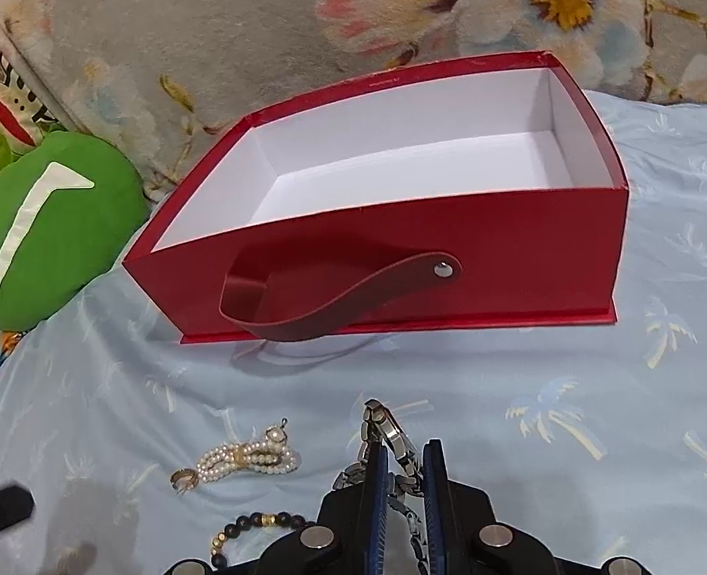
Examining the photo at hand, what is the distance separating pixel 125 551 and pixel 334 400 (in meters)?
0.164

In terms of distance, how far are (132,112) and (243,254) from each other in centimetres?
44.7

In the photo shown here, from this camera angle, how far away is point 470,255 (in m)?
0.206

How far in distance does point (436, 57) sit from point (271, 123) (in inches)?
7.66

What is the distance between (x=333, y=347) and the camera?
0.265m

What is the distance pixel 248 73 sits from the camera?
0.461 m

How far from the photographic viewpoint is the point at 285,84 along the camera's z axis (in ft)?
1.552

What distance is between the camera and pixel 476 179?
34.1cm

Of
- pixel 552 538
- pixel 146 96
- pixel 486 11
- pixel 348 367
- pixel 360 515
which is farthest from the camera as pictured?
pixel 146 96

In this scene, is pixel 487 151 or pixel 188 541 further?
pixel 487 151

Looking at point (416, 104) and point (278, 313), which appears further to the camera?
point (416, 104)

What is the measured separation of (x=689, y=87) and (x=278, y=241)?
493mm

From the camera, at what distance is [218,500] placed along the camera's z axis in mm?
200

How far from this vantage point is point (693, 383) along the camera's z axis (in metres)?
0.162

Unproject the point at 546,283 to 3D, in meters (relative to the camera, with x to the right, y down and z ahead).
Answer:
(0.102, -0.004, 0.207)

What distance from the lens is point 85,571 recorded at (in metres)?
0.181

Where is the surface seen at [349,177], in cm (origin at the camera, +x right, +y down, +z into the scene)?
(-0.6, -11.2, 41.6)

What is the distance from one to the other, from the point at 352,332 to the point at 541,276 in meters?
0.124

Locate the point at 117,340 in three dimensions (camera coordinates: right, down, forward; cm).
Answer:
(-23.6, 4.3, 36.7)

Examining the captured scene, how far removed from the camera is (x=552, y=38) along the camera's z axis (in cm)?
35.7

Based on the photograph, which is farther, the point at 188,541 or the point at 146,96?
the point at 146,96

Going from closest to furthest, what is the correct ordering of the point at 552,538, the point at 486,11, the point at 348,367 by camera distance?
the point at 552,538 → the point at 348,367 → the point at 486,11

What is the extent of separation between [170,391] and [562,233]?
272mm
